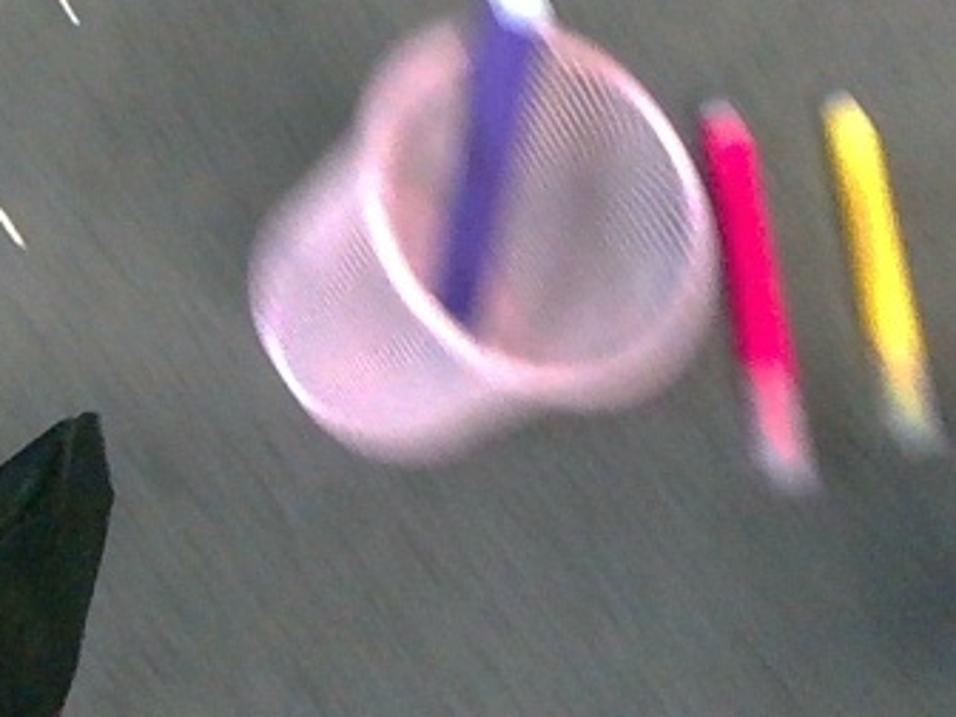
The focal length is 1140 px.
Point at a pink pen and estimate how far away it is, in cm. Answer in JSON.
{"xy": [735, 169], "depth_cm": 40.8}
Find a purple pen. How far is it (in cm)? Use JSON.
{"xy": [513, 9], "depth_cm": 24.2}
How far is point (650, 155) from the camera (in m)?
0.27
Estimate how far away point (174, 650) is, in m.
0.28
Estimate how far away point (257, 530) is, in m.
0.30
